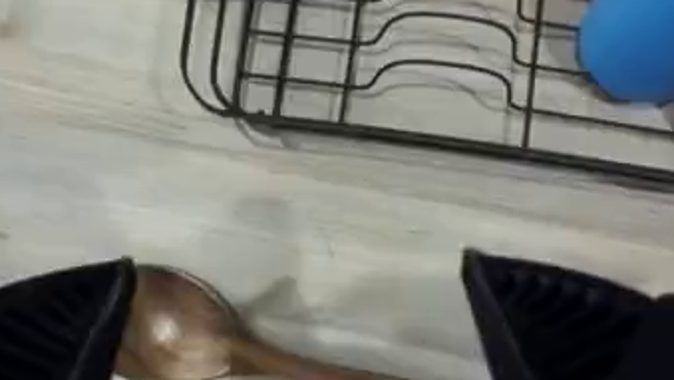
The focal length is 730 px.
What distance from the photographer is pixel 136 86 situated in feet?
1.47

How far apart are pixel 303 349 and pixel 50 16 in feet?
0.86

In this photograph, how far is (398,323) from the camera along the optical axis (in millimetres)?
434

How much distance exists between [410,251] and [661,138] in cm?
16.7

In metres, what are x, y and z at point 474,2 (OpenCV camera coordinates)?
(0.085, -0.116, 0.463)

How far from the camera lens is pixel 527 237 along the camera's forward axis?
1.457 ft

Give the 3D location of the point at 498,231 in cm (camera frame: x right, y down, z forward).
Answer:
(9.6, 2.5, 44.4)

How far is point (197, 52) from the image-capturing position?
1.490 feet

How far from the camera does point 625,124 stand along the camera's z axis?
45.0cm

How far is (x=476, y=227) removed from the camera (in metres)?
0.44

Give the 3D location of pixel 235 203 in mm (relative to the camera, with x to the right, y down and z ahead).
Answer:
(-62, 9, 441)

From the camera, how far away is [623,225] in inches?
17.60

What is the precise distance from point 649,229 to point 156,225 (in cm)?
29.6

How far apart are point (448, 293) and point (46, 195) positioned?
0.25 metres

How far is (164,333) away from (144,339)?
12mm

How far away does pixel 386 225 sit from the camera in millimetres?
442

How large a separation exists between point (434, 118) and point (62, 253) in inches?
9.51

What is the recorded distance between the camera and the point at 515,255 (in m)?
0.44
